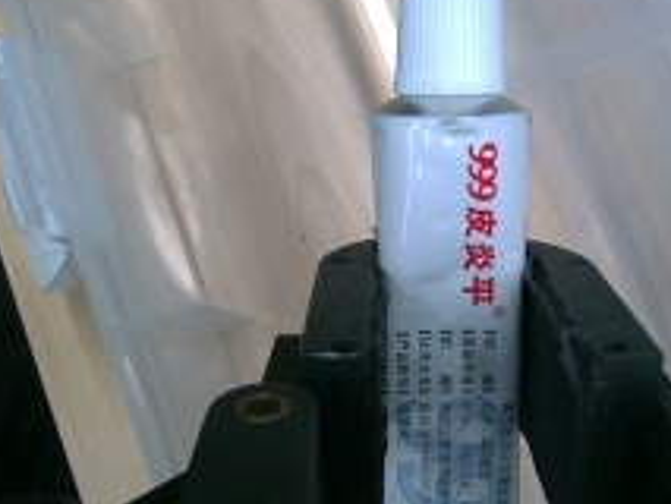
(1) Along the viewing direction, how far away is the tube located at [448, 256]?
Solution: 90 mm
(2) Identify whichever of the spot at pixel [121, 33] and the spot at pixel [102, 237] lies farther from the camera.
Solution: the spot at pixel [121, 33]
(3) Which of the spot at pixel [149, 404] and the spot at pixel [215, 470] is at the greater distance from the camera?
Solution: the spot at pixel [149, 404]
